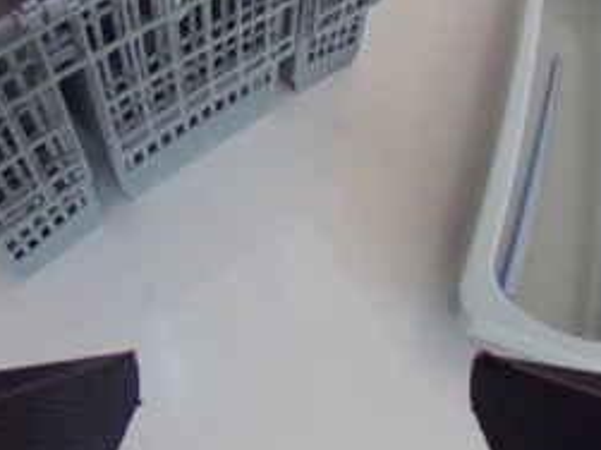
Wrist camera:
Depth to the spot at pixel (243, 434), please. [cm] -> Looks like 19 cm.
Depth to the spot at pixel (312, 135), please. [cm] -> Looks like 26 cm.
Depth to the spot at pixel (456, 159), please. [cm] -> Looks like 26 cm.
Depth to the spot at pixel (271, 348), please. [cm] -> Looks like 21 cm.
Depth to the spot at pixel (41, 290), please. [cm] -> Looks like 21 cm.
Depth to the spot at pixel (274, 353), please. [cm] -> Looks like 21 cm.
